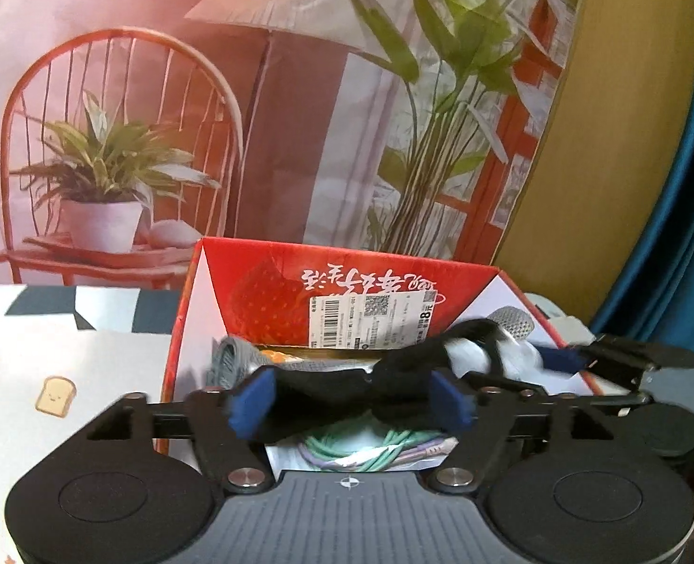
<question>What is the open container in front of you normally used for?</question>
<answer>Holding or packaging items</answer>
<question>Identify whichever of point (x=420, y=19) and point (x=158, y=55) lies farther from the camera.</question>
<answer>point (x=420, y=19)</answer>
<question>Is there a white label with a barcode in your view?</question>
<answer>Yes, there is one.</answer>
<question>Do you think the red strawberry carton seen at (x=187, y=311) or point (x=110, y=164) is closer to the camera?</question>
<answer>the red strawberry carton seen at (x=187, y=311)</answer>
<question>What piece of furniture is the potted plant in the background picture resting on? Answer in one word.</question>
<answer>Chair</answer>
<question>What distance is point (x=199, y=450) from the camera at, in cm?</question>
<answer>6.6 centimetres</answer>
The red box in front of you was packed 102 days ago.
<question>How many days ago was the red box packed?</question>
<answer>The red box was packed 102 days ago.</answer>
<question>How far does the camera sit from point (x=427, y=130), in cm?</question>
<answer>49.6 centimetres</answer>
